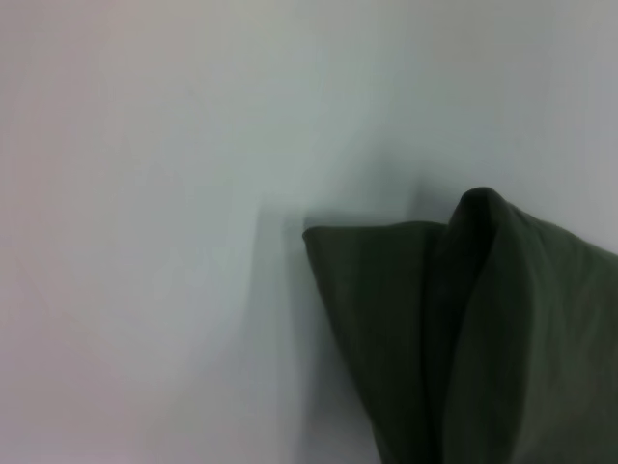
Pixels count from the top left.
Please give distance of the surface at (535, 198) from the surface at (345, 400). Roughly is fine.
approximately 137 mm
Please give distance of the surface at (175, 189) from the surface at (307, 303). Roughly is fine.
approximately 63 mm
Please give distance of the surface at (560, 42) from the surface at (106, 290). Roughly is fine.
approximately 249 mm
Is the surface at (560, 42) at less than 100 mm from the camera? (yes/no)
no
